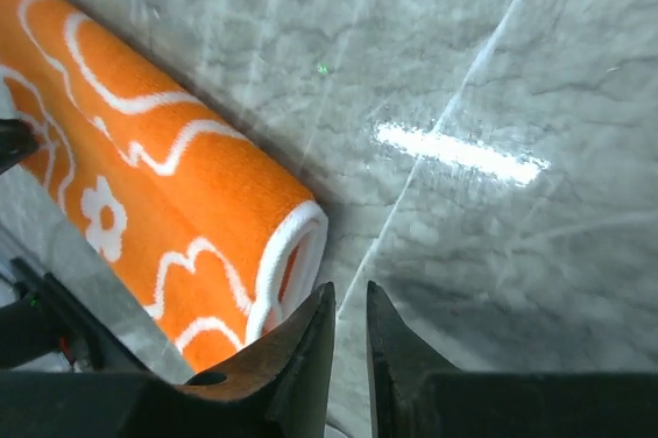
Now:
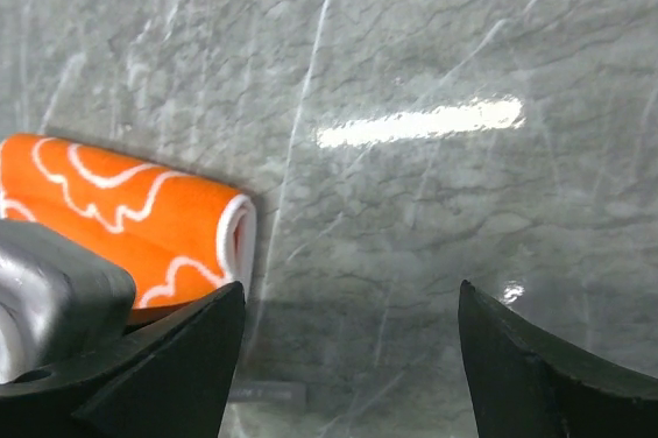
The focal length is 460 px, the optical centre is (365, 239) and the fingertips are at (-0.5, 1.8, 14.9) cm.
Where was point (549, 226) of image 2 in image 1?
out of view
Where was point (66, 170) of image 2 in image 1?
[65, 59]
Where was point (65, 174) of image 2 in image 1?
[64, 63]
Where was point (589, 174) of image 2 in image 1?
out of view
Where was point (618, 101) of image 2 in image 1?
out of view
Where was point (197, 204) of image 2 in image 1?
[238, 196]
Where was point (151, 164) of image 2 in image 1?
[184, 95]
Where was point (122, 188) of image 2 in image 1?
[137, 121]
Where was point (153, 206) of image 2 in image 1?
[177, 167]
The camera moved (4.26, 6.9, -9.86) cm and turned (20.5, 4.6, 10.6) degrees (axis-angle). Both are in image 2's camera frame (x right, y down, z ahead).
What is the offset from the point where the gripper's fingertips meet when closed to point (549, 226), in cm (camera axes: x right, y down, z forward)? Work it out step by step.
Same point in image 1: out of view, so can't triangulate
Estimated depth: about 17.2 cm
Right of the camera = (x - centre x) * depth / focal length = (549 - 365) * 17.2 / 460 = 6.9 cm
Down from the camera = (y - centre y) * depth / focal length = (226 - 239) * 17.2 / 460 = -0.5 cm
Offset = (right, down, depth) - fingertips = (6.9, -0.5, 17.2) - (-0.5, 1.8, 14.9) = (7.4, -2.3, 2.3) cm
Between the fingers? no
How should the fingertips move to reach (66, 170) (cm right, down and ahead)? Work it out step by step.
Same point in image 1: (65, 59)
Lens distortion: small
With the camera's turn undone = (65, 59) rotated by (-20.5, -4.6, -10.6) degrees = (13, 287)
Parallax in y = 287 - 170 = 117 px
Pixels from centre = 287 - 239 = 48 px
Depth = (focal length * move down - pixels from centre * move ahead) / parallax = (460 * 6.9 - 48 * (-9.86)) / 117 = (3174 - (-473.28)) / 117 = 3647.28 / 117 = 31.2 cm
Right of the camera: about -20.6 cm
Down from the camera: about -4.7 cm
Offset = (right, down, depth) - fingertips = (-20.6, -4.7, 31.2) - (-0.5, 1.8, 14.9) = (-20.1, -6.5, 16.3) cm
Between the fingers? no
